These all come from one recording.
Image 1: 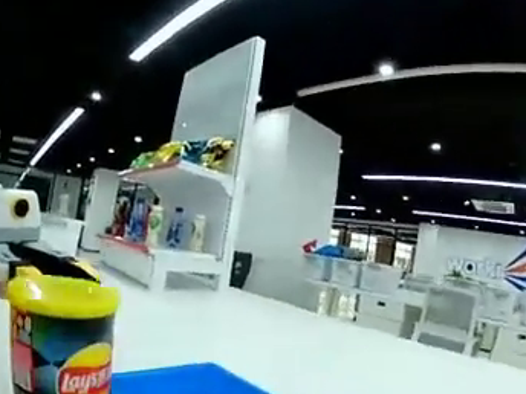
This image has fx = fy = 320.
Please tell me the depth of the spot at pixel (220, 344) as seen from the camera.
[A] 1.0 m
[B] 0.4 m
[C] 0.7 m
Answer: C
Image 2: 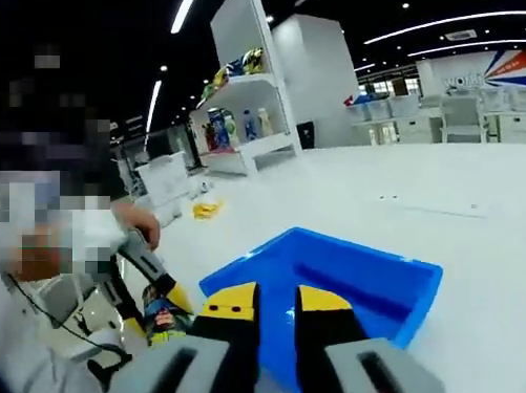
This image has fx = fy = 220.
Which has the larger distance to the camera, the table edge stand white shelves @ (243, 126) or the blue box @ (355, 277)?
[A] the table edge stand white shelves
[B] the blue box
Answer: A
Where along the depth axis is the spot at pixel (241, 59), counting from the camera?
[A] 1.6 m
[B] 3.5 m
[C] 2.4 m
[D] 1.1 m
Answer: D
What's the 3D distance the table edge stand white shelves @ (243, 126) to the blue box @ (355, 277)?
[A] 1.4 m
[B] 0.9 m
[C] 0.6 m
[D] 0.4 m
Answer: A
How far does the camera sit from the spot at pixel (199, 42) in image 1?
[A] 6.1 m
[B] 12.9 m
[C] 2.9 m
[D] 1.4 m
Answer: C
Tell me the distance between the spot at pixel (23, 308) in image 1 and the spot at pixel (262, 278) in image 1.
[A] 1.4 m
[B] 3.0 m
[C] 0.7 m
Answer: B
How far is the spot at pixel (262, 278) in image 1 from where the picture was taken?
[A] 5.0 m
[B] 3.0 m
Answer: B
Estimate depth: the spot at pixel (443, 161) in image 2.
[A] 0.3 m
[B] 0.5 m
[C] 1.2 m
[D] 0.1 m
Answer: B
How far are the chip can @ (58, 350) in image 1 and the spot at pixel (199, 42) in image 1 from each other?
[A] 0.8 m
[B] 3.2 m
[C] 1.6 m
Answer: B
